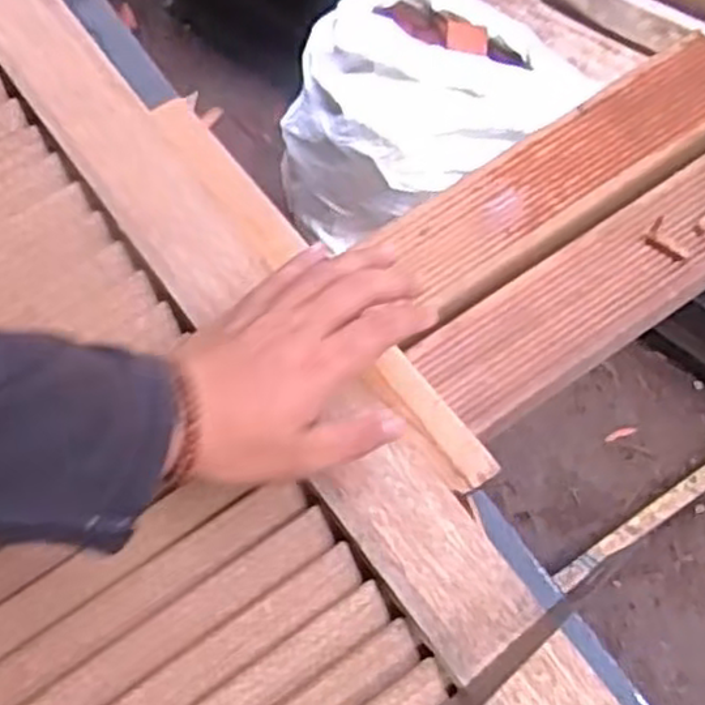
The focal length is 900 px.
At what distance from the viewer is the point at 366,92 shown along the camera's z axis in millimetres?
1434

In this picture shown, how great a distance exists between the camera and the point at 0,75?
592mm

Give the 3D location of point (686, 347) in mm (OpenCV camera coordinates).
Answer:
(626, -5, 1737)

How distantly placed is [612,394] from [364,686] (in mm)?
1487

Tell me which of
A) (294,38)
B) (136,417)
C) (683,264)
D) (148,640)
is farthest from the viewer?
(294,38)

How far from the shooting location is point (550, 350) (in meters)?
0.575

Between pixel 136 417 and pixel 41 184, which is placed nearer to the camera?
pixel 136 417

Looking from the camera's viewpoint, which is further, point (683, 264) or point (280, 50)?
point (280, 50)

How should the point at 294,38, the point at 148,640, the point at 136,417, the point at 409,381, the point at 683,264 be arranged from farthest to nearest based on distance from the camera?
the point at 294,38, the point at 683,264, the point at 409,381, the point at 148,640, the point at 136,417

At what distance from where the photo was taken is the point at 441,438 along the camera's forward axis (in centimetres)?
52.5

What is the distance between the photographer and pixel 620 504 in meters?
1.680

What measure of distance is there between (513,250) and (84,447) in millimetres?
348

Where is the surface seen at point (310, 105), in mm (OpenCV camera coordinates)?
(-70, -398, 1504)

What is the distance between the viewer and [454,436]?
0.527 metres

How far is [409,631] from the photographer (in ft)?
1.550

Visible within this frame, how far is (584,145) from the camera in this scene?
2.106 feet

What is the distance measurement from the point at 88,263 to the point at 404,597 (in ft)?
0.896

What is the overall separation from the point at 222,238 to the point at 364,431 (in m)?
0.171

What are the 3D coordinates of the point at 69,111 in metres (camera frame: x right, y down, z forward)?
(-0.179, -0.151, 0.580)

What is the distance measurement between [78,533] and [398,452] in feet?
0.647

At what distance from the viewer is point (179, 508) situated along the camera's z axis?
488mm

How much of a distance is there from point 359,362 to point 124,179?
0.208m
